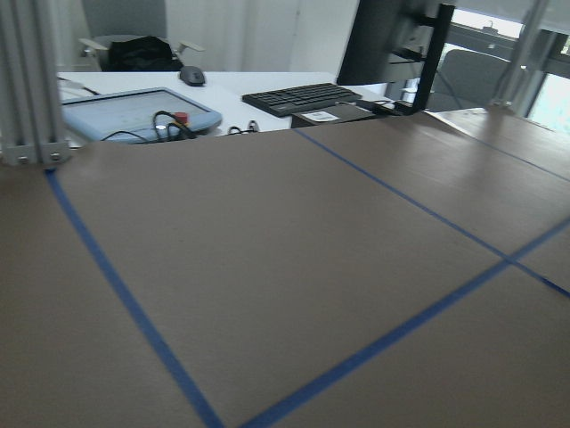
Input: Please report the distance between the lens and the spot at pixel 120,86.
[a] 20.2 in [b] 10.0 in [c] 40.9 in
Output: c
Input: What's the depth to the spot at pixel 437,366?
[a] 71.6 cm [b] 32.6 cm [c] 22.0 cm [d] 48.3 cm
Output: b
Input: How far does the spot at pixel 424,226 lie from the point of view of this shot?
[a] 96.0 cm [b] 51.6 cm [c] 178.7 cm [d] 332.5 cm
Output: b
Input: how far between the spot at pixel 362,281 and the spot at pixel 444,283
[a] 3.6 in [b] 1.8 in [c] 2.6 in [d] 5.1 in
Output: a
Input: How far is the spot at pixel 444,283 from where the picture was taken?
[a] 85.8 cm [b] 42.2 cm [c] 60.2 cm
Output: b
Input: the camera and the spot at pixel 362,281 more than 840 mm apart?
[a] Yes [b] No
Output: b
